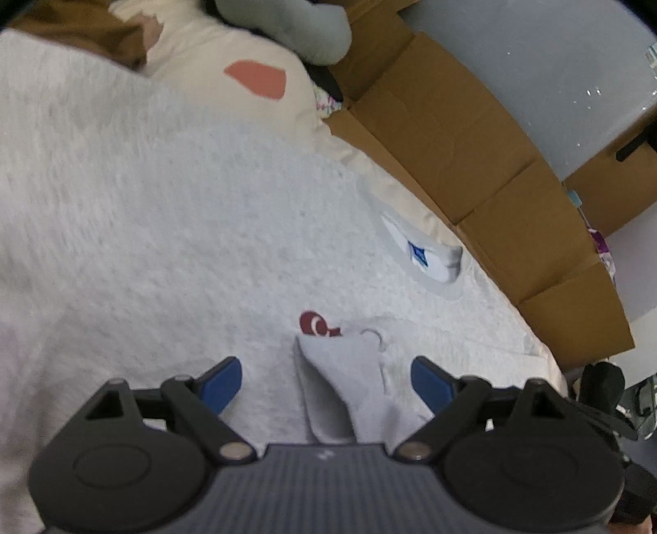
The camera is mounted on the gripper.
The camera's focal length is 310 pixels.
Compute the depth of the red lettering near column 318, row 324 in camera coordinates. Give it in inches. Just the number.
8.2
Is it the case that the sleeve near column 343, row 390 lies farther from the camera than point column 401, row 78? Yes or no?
No.
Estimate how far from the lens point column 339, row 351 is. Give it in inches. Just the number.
7.4
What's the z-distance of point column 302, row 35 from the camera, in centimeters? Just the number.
28.2
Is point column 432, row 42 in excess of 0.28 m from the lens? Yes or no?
Yes.
